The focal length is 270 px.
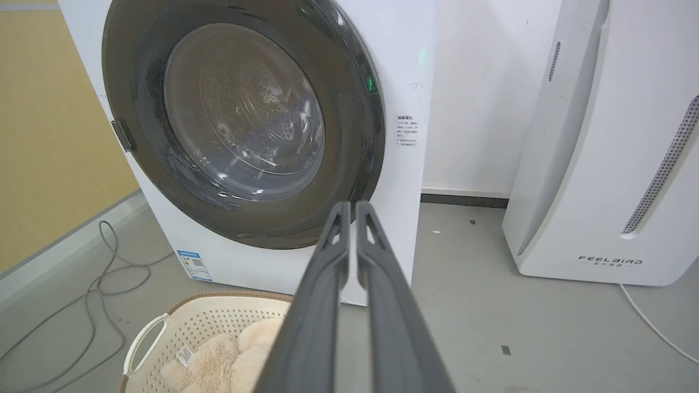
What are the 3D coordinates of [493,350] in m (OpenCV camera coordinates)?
(0.314, 0.342, 0.572)

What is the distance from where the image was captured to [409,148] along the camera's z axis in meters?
0.411

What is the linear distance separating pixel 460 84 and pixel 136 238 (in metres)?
1.245

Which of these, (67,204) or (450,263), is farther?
(67,204)

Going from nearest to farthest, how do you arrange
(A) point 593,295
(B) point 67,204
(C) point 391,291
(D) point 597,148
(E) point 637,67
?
(C) point 391,291 < (E) point 637,67 < (D) point 597,148 < (A) point 593,295 < (B) point 67,204

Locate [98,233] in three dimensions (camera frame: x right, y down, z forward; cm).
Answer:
(-97.3, 16.1, 102.1)

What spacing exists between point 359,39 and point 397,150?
166 mm

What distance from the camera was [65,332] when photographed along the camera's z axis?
0.665 m

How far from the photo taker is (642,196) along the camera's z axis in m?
0.511

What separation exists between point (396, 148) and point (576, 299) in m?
0.644

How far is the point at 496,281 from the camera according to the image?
0.722 meters

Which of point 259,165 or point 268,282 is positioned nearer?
point 259,165

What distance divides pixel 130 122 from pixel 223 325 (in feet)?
1.475

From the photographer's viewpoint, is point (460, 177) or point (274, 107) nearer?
point (274, 107)

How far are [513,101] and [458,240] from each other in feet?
1.475

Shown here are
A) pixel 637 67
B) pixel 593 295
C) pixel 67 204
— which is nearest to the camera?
pixel 637 67

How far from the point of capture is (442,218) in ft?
3.174

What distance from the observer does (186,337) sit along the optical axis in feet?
1.789

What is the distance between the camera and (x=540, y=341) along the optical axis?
1.888 ft

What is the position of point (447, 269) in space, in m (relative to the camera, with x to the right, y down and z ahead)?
(0.285, 0.221, 0.771)

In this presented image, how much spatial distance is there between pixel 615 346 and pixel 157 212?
107.0cm

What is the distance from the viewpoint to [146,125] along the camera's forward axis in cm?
48.3

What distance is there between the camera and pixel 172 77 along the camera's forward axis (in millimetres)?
455
